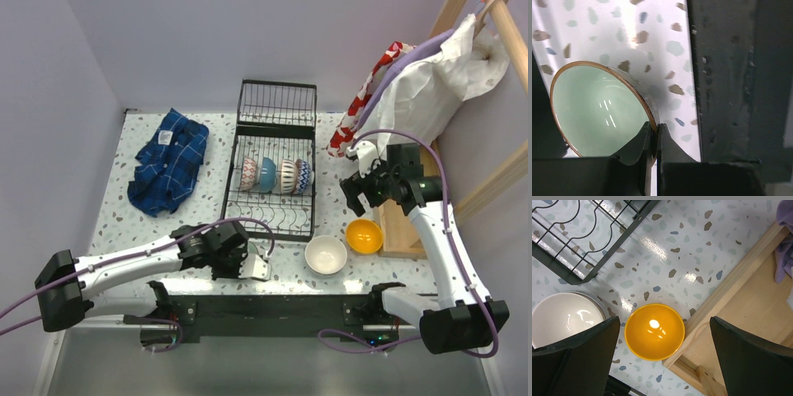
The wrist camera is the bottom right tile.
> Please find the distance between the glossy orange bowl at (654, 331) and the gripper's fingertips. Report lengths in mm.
187
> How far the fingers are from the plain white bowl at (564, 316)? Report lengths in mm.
233
